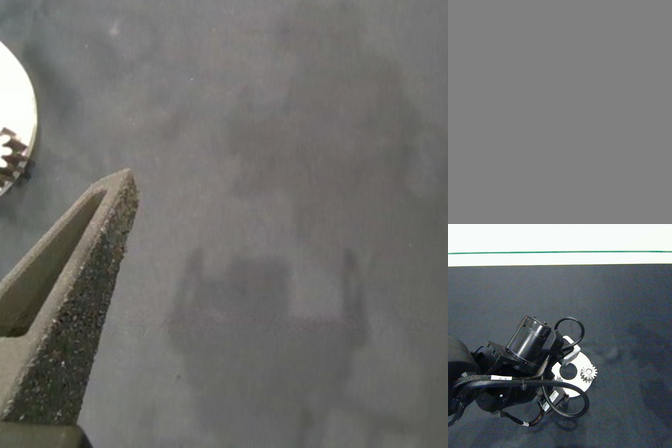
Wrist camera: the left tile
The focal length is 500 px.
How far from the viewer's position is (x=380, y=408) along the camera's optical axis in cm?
32.3

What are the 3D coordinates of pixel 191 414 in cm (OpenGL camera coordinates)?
(-2.0, -12.3, -32.9)

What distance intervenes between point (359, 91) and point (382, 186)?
69mm

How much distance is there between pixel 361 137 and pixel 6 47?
24.9 centimetres

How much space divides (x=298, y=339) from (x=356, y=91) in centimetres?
17.5

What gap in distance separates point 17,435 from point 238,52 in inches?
12.35

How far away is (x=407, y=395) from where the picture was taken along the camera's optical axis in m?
0.323

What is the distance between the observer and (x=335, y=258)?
33.1 cm

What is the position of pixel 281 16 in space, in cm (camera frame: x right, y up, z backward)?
(4.1, 14.6, -34.3)

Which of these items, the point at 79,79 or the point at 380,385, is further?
the point at 79,79

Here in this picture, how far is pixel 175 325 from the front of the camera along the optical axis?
0.333m

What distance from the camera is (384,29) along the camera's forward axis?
339 millimetres

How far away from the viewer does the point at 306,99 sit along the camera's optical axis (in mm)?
338

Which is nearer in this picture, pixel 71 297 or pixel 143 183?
pixel 71 297

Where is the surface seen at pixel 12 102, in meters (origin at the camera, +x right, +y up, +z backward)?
(-0.137, 0.080, -0.341)

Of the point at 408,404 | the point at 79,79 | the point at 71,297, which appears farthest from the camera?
the point at 79,79

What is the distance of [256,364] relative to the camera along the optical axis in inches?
12.95

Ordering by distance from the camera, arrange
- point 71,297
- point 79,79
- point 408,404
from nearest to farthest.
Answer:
point 71,297, point 408,404, point 79,79

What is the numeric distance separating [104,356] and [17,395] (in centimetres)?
27.3

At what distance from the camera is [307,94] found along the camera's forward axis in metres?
0.338

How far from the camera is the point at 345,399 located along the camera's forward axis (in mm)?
325

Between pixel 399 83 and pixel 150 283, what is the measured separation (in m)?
0.219

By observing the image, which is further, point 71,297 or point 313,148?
point 313,148
